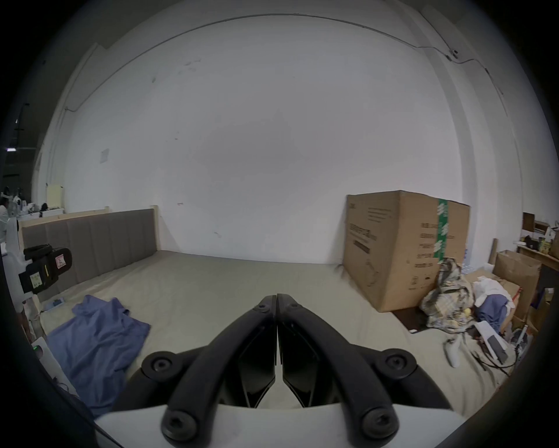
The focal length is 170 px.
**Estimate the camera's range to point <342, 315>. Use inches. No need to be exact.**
22 in

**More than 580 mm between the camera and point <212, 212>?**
yes

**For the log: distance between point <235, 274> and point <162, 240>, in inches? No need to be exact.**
34 in

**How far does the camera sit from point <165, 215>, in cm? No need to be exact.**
120 cm

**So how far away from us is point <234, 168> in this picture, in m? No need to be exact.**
1.10 m

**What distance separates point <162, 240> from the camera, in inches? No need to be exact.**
48 in

